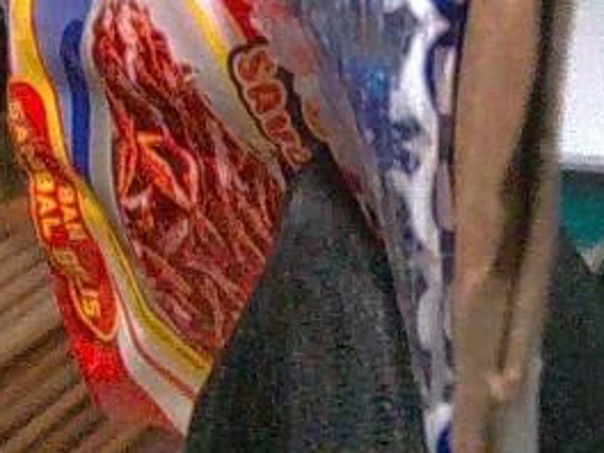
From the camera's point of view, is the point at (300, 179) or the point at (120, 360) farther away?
The point at (120, 360).
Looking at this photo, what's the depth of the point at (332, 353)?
About 6.6 centimeters.
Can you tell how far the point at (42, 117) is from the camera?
About 13.8 centimeters.
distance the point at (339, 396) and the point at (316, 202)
About 1.8 centimeters.
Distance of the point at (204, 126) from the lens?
About 11.7 centimeters.
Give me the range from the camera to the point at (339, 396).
About 6.5 centimeters.
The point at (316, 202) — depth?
About 7.7 centimeters.
